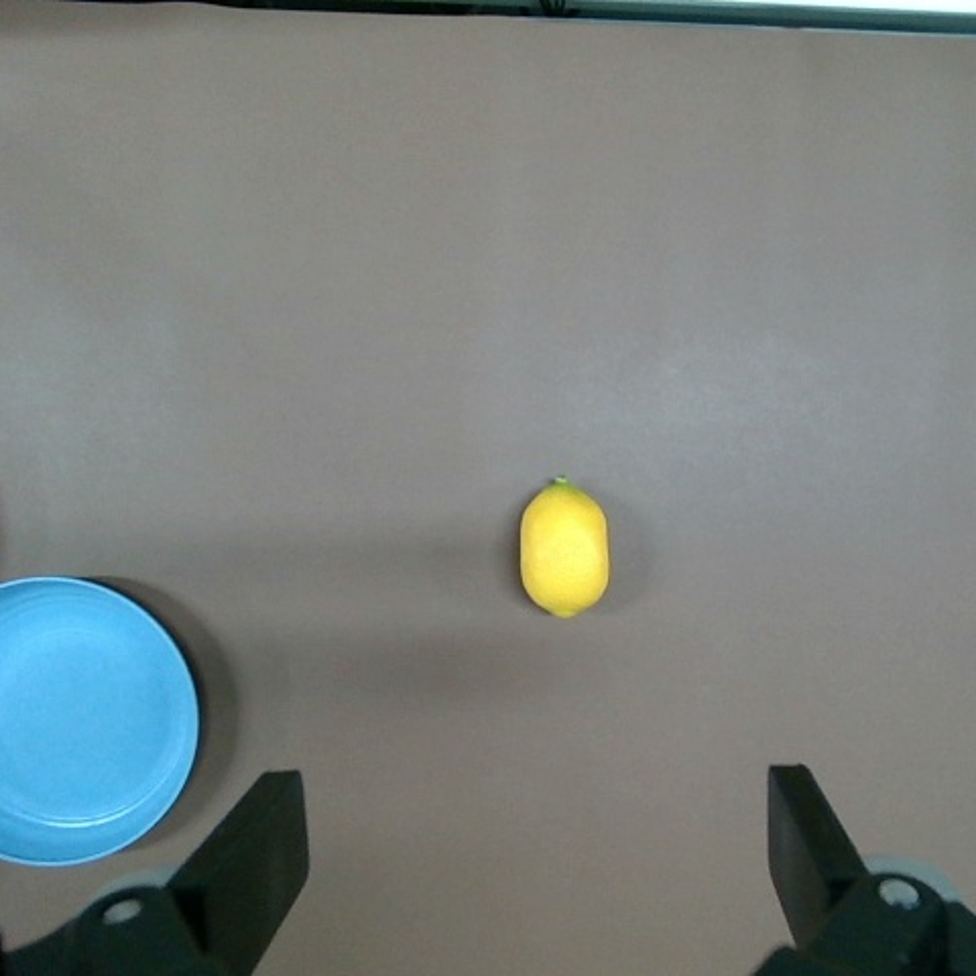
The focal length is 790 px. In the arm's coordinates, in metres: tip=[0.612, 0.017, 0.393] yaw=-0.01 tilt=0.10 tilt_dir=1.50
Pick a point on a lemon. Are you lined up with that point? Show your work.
Lemon: pixel (564, 547)
Going straight down, the gripper lands at: (566, 575)
Gap right in the picture ~ 0.000 m
Gap up in the picture ~ 0.017 m
Picture right, in the arm's axes = (cos(yaw), sin(yaw)) = (cos(-0.01), sin(-0.01)) = (1.000, -0.010)
Picture up, in the arm's axes = (-sin(yaw), cos(yaw)) = (0.010, 1.000)
Move = gap right * picture right + gap up * picture up = 0.000 * (1.000, -0.010) + 0.017 * (0.010, 1.000) = (0.000, 0.017) m
New position = tip + move = (0.612, 0.017) + (0.000, 0.017) = (0.612, 0.034) m
Length of the move = sqrt(0.000**2 + 0.017**2) = 0.017 m
Lined up (within 0.02 m)? 0.017 < 0.02, so yes
